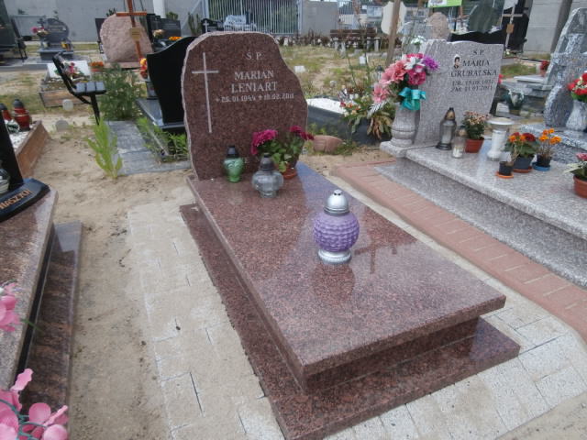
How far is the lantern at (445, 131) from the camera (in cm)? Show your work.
Endpoints: (450, 107), (443, 149)
Physical size ≈ 31.9 cm
Apparent size = √((450 - 443)² + (149 - 107)²) = 43 px
Focal length ≈ 410 px
Depth = focal length × physical size / apparent size = 410 × 31.9 / 43 = 304.2 cm
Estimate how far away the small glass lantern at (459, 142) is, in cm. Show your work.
Endpoints: (460, 126), (457, 158)
Physical size ≈ 24.2 cm
Apparent size = √((460 - 457)² + (158 - 126)²) = 32 px
Depth = focal length × physical size / apparent size = 410 × 24.2 / 32 = 310.1 cm
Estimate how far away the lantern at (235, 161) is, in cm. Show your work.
Endpoints: (237, 149), (228, 180)
Physical size ≈ 19.3 cm
Apparent size = √((237 - 228)² + (180 - 149)²) = 32 px
Depth = focal length × physical size / apparent size = 410 × 19.3 / 32 = 247.3 cm
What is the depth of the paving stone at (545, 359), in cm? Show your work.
Endpoints: (526, 370), (565, 353)
Physical size ≈ 15.5 cm
Apparent size = √((565 - 526)² + (370 - 353)²) = 43 px
Depth = focal length × physical size / apparent size = 410 × 15.5 / 43 = 147.8 cm
